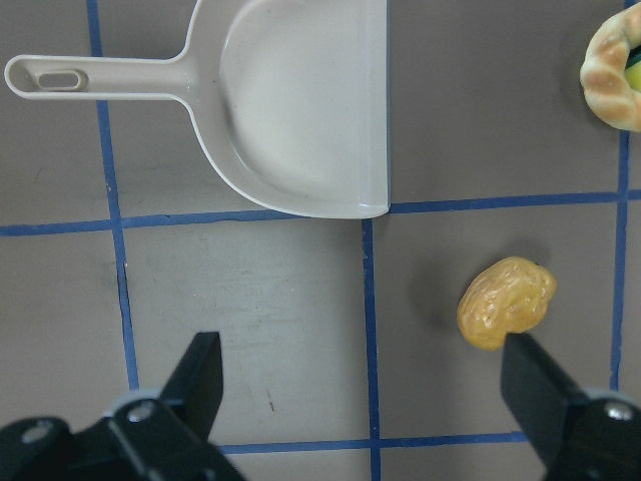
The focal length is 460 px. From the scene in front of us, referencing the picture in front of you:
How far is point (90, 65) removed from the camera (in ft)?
1.240

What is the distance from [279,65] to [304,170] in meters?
0.102

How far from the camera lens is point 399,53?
43.3 cm

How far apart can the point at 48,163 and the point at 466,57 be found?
405 mm

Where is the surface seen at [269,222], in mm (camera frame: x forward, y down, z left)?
(448, -16, 53)

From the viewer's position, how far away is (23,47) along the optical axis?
431mm

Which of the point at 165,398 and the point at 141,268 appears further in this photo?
the point at 141,268

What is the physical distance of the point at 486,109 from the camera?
17.14 inches

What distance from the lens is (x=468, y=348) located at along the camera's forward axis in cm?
45.5

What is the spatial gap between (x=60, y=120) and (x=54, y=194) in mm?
70

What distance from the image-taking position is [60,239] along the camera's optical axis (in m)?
0.442

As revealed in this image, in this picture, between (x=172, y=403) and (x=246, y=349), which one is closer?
(x=172, y=403)

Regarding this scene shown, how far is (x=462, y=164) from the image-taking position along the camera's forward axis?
0.439m

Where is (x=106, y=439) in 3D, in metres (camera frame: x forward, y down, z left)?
(0.100, 0.043, 0.047)

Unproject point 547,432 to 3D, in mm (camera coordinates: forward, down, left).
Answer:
(115, 48, -55)

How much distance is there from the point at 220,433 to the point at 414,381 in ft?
0.650

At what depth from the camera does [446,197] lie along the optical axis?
44.2cm

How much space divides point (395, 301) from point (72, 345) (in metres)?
0.315

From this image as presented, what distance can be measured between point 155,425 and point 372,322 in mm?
370

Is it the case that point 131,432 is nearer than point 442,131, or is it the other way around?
point 131,432

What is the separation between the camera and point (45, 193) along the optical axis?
1.437 feet
